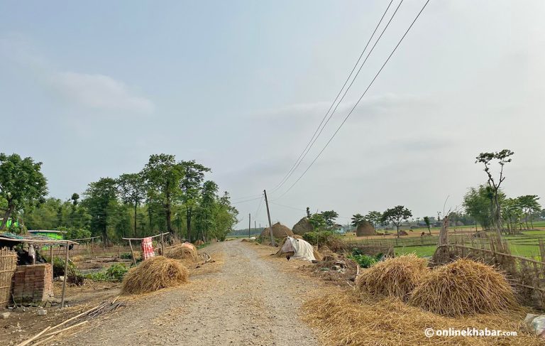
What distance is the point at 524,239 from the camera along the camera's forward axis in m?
25.1

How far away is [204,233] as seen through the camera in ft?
212

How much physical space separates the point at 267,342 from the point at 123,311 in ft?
13.8

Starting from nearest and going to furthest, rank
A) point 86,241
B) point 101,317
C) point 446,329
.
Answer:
point 446,329 < point 101,317 < point 86,241

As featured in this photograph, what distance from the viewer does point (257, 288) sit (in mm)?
9586

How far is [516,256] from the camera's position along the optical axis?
648 centimetres

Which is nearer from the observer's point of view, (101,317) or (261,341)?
(261,341)

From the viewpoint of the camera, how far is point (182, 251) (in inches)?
783

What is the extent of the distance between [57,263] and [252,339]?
525 inches

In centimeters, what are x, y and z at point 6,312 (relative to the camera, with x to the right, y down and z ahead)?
(-678, 354, 817)

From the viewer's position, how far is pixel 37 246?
15039mm

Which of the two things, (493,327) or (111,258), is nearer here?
(493,327)

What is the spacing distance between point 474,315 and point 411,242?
2836 centimetres

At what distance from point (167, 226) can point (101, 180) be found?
24.1 meters

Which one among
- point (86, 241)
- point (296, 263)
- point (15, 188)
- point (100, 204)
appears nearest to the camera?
point (296, 263)

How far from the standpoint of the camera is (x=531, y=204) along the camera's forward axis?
190ft

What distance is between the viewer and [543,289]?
5.84 m

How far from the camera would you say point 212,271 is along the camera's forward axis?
1402cm

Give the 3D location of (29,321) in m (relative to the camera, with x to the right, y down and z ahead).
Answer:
(-5.65, 3.45, 7.47)

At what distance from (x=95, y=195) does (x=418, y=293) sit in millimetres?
55287

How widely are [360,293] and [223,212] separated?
5875 centimetres

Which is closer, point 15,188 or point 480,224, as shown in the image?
point 15,188

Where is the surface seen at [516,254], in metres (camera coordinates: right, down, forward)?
(5.29, 1.77, 6.96)
